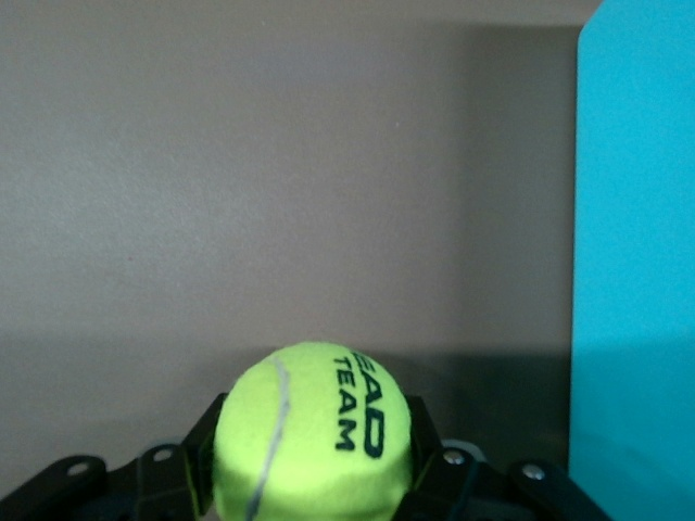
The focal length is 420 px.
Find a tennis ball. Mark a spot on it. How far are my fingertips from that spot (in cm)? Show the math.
Where the fingertips would meet: pixel (322, 415), depth ≈ 16.4 cm
Tennis ball: pixel (314, 433), depth ≈ 11.2 cm
Forward = object depth - fingertip depth = 11.2 - 16.4 = -5.2 cm
Right of the fingertips ≈ 0.1 cm
Down from the fingertips ≈ -1.4 cm
Straight-line distance = √(forward² + right² + down²) = √((-5.2)² + 0.1² + (-1.4)²) = 5.4 cm
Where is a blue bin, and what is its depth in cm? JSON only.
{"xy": [635, 271], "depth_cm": 13.6}
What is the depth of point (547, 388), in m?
0.171
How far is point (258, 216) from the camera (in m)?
0.169
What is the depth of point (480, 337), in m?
0.171
